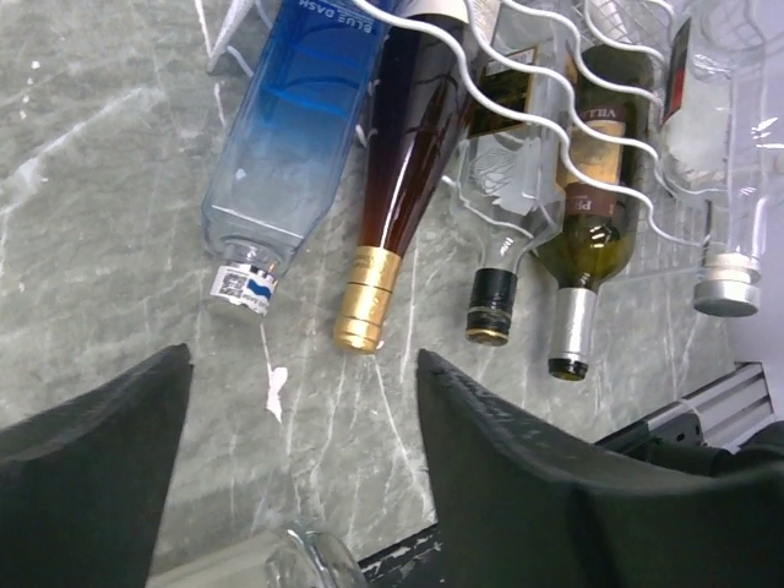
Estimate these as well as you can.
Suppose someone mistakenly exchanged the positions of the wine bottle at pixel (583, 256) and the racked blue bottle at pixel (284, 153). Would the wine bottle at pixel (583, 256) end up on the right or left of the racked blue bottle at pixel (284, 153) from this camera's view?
left
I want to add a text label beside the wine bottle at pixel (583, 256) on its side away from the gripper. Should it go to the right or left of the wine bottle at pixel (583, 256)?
right
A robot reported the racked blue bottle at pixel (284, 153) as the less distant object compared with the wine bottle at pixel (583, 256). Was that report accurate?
yes
